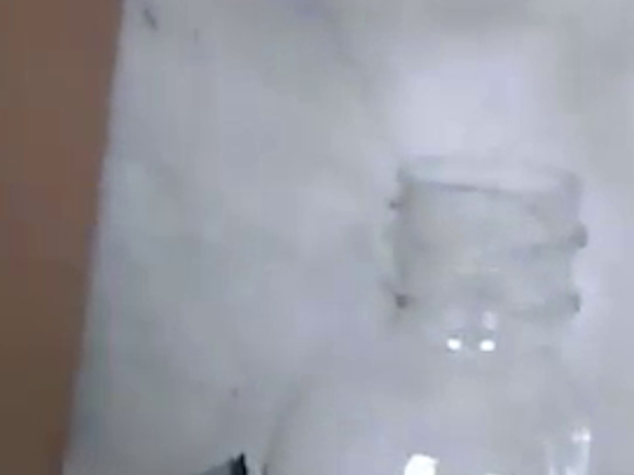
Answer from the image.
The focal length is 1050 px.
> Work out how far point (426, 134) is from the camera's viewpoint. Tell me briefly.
Looks like 13.0 cm.
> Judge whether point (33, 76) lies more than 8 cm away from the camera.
yes
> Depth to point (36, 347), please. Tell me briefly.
Estimated at 13.2 cm.
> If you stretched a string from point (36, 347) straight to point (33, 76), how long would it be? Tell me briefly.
3.6 cm
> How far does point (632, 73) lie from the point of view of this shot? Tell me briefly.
About 12.2 cm from the camera.
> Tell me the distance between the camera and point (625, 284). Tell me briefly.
Maybe 12.8 cm.
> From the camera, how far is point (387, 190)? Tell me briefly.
About 13.3 cm from the camera.
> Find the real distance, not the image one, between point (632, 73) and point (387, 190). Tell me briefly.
Estimated: 3.2 cm.
